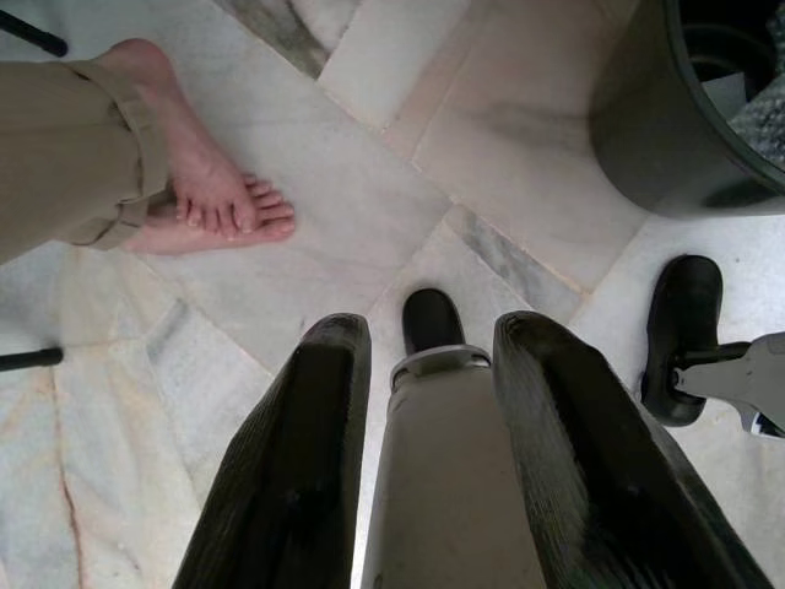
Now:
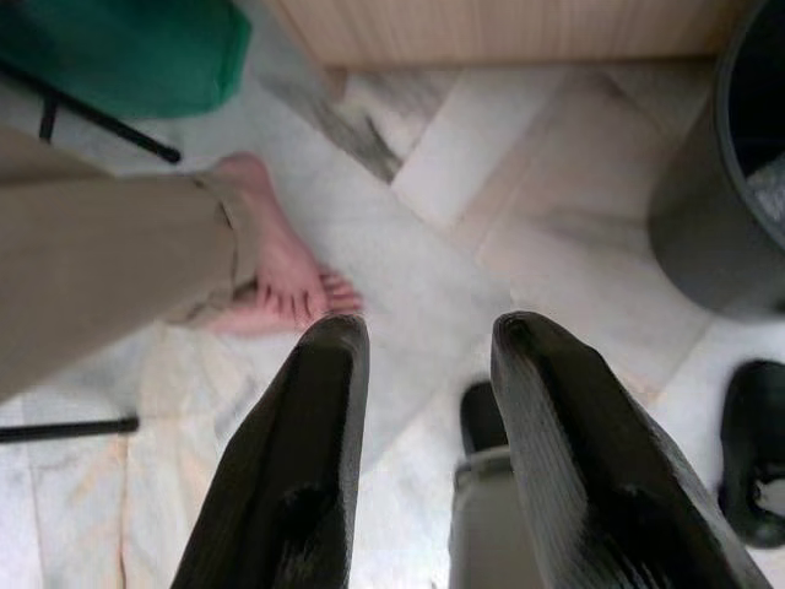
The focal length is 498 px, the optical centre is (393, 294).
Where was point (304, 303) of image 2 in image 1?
[231, 216]
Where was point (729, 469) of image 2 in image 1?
[652, 359]
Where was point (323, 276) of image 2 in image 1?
[249, 186]
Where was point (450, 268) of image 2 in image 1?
[386, 172]
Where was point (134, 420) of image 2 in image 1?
[57, 350]
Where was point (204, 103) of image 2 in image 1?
out of view
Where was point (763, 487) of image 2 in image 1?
[681, 373]
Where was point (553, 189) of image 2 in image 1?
[493, 83]
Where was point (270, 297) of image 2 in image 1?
[192, 211]
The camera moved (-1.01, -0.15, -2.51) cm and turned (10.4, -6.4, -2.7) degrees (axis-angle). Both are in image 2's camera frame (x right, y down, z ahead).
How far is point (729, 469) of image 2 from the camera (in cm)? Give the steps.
Match in image 1: (652, 359)
Lens distortion: small
Corrected for the turn = (652, 359) rotated by (-10.4, 6.4, 2.7) degrees = (736, 478)
Shift in y = 478 − 469 = 9 px, too small to triangulate
Estimated depth ≈ 55.5 cm
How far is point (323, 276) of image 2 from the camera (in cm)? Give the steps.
Match in image 1: (249, 186)
Lens distortion: small
Corrected for the turn = (249, 186) rotated by (-10.4, 6.4, 2.7) degrees = (313, 275)
Shift in x = 313 − 323 = -10 px
Pixels from centre = 313 − 393 = -80 px
Depth = (focal length × move right − pixels from centre × move ahead) / shift = (498 × (-1.01) − (-80) × (-2.51)) / (-10) = (-502.98 − 200.8) / (-10) = -703.78 / (-10) = 70.4 cm
